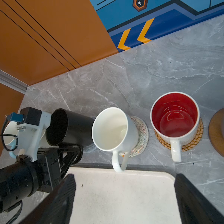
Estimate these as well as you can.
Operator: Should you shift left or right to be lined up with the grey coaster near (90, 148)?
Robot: Left.
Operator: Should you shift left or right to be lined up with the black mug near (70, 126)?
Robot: Left.
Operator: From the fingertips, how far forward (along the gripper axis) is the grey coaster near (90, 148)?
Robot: 22 centimetres.
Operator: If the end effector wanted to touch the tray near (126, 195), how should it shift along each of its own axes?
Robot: Right 0 centimetres, then down 21 centimetres, then forward 11 centimetres.
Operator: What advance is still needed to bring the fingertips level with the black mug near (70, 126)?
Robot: 18 centimetres.
